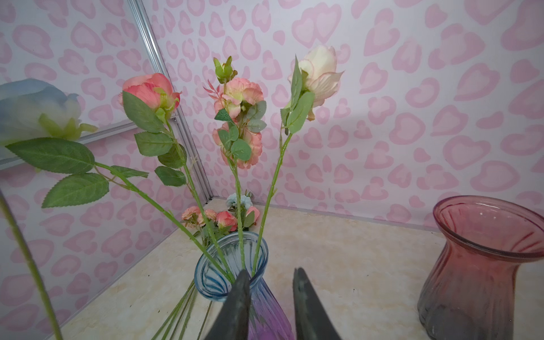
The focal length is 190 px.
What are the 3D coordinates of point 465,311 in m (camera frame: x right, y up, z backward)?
(0.258, -0.173, -0.250)

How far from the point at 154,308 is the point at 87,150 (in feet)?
1.41

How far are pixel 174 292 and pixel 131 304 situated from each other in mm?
115

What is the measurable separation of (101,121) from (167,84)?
490 mm

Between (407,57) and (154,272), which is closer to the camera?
(407,57)

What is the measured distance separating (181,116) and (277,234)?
0.60 m

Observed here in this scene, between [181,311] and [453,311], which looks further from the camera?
[181,311]

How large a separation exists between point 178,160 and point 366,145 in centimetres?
45.9

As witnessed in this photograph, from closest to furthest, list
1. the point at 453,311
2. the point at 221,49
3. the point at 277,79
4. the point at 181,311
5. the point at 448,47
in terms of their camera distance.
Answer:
the point at 453,311, the point at 448,47, the point at 181,311, the point at 277,79, the point at 221,49

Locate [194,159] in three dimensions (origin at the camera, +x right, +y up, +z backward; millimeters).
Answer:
(-341, 49, -858)

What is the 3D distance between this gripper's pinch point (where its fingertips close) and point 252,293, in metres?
0.18

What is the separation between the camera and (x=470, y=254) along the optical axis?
217mm

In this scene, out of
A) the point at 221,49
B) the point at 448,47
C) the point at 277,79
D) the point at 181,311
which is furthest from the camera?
the point at 221,49

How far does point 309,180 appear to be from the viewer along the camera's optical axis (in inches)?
25.27

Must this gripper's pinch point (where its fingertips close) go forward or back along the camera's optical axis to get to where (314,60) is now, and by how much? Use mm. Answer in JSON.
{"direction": "forward", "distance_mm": 149}

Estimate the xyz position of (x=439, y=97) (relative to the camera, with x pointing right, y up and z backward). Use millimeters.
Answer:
(358, 145, -401)

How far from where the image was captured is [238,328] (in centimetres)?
6.5

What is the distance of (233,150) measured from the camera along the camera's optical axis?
270mm

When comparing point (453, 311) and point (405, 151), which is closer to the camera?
point (453, 311)

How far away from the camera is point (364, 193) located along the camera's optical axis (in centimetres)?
56.7

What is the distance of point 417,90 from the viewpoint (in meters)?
0.41

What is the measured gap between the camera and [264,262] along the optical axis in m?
0.24

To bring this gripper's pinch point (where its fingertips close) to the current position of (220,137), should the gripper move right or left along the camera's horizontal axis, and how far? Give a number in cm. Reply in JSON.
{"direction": "left", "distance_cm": 7.7}

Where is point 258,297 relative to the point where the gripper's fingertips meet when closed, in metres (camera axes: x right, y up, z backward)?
(-0.015, -0.115, -0.172)

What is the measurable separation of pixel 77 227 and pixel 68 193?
54.6cm

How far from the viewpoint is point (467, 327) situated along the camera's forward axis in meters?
0.26

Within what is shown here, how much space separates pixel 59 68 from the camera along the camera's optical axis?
0.53 m
